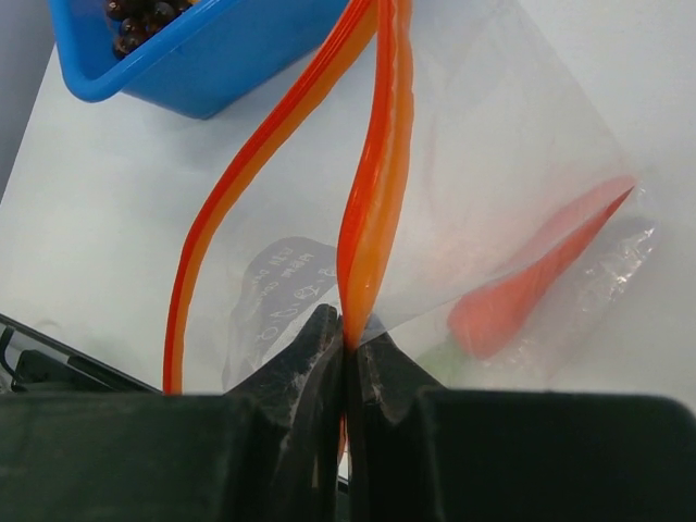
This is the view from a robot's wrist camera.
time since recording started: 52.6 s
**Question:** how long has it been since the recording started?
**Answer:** 52.6 s

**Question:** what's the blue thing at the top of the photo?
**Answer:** a blue plastic container

**Question:** As seen in the photo, which lies farther from the camera: the point at [24, 37] or the red-orange carrot near [533, 272]?
**Answer:** the point at [24, 37]

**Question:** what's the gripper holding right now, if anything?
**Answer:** it's pinching a clear plastic bag by its orange and red edge.

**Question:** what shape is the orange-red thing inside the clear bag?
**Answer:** it's long and tapered, wide at one end and narrowing to a point at the other.

**Question:** Which of the two, the point at [186, 181] or the point at [586, 203], is further from the camera?
**Answer:** the point at [186, 181]

